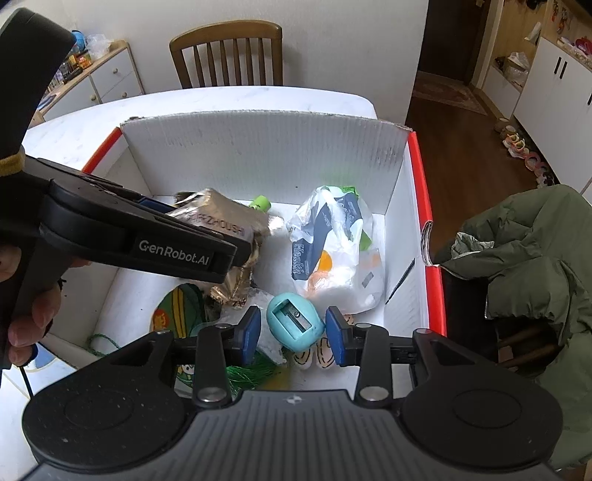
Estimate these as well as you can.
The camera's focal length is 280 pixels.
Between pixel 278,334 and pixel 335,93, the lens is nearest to pixel 278,334.
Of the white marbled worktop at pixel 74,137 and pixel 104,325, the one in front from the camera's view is pixel 104,325.
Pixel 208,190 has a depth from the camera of 7.4 in.
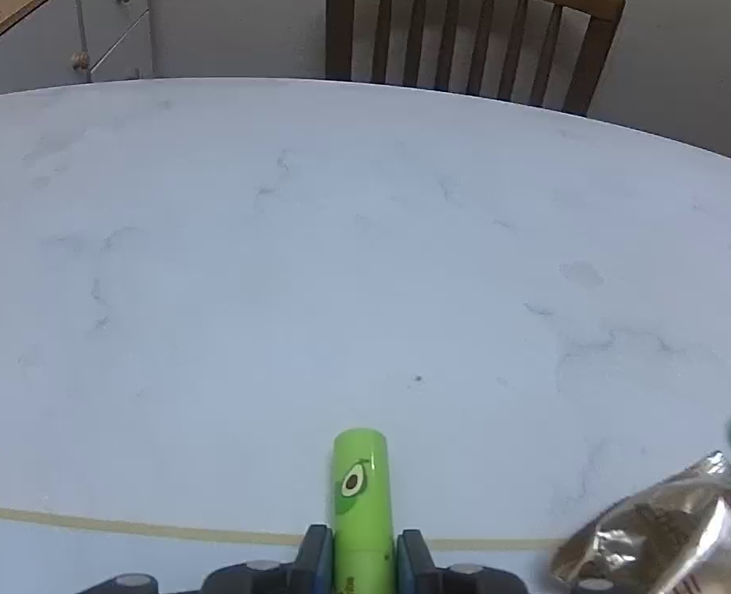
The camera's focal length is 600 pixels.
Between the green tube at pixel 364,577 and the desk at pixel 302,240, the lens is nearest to the green tube.
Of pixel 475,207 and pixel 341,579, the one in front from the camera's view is pixel 341,579.
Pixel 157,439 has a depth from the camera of 7.4 in.
